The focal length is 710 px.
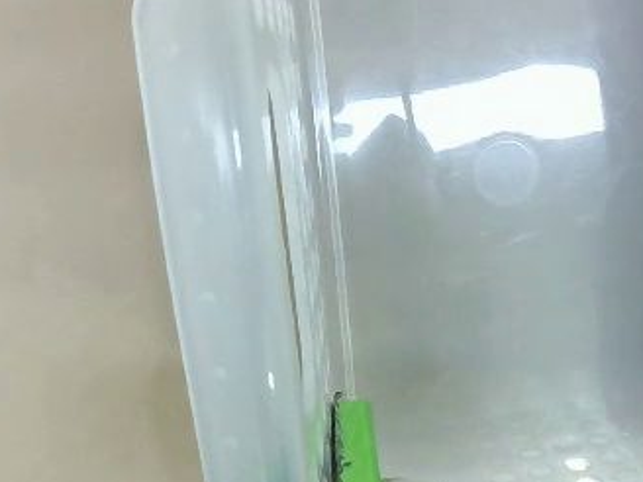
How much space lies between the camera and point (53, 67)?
0.159 meters

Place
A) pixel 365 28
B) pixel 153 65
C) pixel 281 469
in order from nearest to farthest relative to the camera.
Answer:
pixel 153 65 → pixel 281 469 → pixel 365 28

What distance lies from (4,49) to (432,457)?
15.3 cm

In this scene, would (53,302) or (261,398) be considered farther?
(53,302)

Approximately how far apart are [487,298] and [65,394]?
115 millimetres

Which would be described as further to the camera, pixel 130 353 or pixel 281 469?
pixel 130 353

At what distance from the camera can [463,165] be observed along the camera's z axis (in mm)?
165

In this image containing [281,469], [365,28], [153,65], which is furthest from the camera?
[365,28]

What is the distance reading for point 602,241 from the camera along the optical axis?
17.1 centimetres

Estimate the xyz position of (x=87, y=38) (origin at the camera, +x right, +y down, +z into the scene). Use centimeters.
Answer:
(-5.5, -4.8, 15.7)

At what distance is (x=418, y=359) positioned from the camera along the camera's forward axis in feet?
0.581

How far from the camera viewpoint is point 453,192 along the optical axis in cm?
16.7

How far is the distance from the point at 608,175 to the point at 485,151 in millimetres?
33

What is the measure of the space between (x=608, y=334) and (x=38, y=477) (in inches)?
6.58

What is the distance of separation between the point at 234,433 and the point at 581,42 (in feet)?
0.410

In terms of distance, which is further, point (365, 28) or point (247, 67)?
point (365, 28)

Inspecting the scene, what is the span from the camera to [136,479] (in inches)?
7.52

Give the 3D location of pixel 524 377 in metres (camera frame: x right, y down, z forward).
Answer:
(0.053, 0.036, 0.179)

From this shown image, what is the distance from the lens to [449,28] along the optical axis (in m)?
0.158

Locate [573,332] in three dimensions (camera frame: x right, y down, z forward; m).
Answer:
(0.065, 0.024, 0.176)

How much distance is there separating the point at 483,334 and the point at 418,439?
0.034 metres

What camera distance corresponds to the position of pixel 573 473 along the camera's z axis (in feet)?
0.615

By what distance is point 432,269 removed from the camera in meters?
0.171
